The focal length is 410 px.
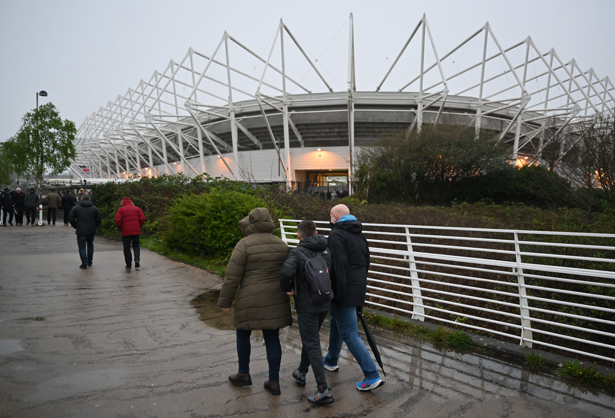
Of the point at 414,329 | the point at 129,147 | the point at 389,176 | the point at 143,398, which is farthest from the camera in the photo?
the point at 129,147

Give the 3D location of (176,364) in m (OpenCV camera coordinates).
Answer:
(-1.36, 1.61, 4.21)

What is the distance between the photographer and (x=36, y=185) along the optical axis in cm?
2538

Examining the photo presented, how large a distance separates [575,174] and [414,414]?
44.3 ft

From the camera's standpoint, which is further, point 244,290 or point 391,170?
point 391,170

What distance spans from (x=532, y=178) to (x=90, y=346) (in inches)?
844

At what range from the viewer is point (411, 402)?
3.43 meters

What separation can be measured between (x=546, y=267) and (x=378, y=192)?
16.4 meters

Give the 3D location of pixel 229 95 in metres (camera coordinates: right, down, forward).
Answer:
(-6.69, -9.67, 34.75)

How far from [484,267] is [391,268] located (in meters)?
2.63

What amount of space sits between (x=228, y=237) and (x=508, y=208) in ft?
34.6

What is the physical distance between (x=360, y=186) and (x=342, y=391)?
17.9 m

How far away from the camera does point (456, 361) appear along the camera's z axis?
430 centimetres

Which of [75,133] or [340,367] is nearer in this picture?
[340,367]

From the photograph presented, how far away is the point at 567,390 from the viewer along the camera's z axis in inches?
142

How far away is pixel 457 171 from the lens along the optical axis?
20234 millimetres

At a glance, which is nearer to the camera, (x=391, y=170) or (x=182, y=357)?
(x=182, y=357)

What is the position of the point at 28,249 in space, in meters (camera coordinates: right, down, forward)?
(-8.11, 1.19, 11.85)

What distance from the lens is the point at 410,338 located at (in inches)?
199

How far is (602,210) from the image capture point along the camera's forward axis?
11.7 meters

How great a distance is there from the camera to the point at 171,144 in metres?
42.5

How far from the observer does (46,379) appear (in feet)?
12.3

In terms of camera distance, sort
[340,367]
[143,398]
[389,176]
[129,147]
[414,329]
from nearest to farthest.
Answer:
[143,398] < [340,367] < [414,329] < [389,176] < [129,147]
